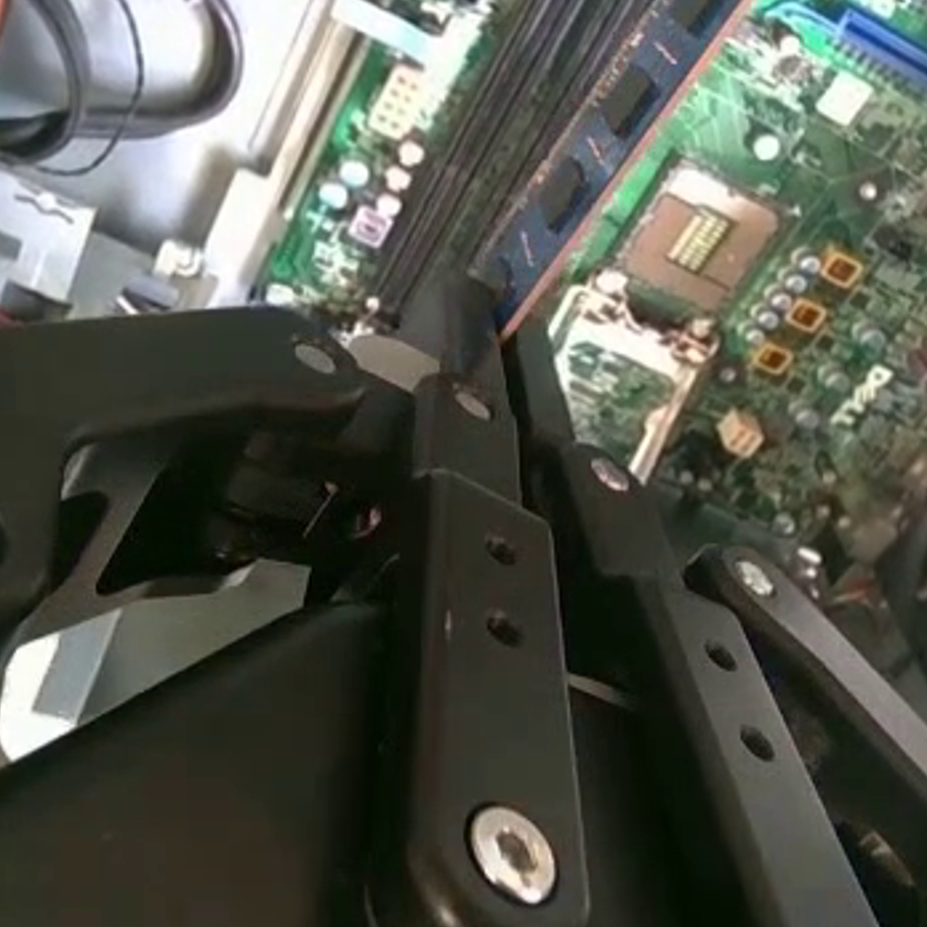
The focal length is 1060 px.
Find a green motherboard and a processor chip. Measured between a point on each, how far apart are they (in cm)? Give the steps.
Green motherboard: at (907, 198), depth: about 32.8 cm
Processor chip: at (704, 233), depth: about 33.5 cm
Difference in the image plane: about 6.3 cm
Depth difference = 33.5 - 32.8 = 0.7 cm
Straight-line distance = sqrt(difference in the image plane^2 + depth difference^2) = sqrt(6.3^2 + 0.7^2) = 6.3 cm
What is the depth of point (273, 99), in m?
0.33
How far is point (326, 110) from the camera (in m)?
0.33
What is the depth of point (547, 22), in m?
0.30
